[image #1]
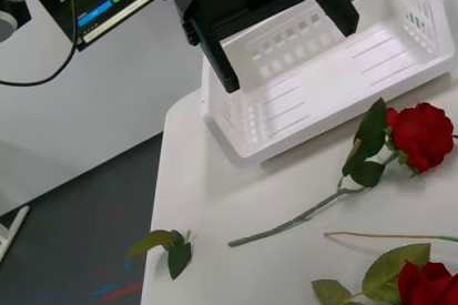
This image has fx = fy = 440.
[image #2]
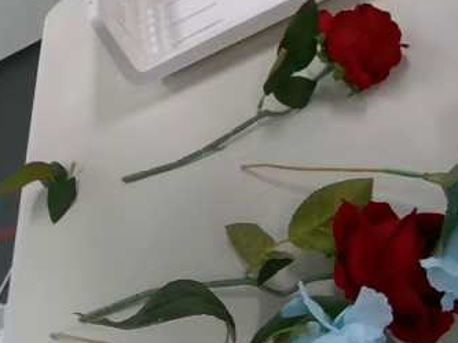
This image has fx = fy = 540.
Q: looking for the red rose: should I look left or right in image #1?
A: Right.
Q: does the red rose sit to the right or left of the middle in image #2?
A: Right.
